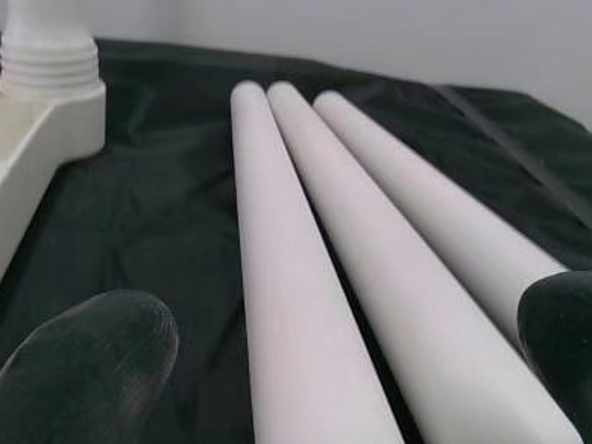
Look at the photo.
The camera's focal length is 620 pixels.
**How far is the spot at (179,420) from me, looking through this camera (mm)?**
162 mm

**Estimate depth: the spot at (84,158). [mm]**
323 mm

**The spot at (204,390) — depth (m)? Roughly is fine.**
0.17 m

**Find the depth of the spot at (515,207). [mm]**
328 mm

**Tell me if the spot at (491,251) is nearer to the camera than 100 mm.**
no

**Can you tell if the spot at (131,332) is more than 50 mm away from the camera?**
yes

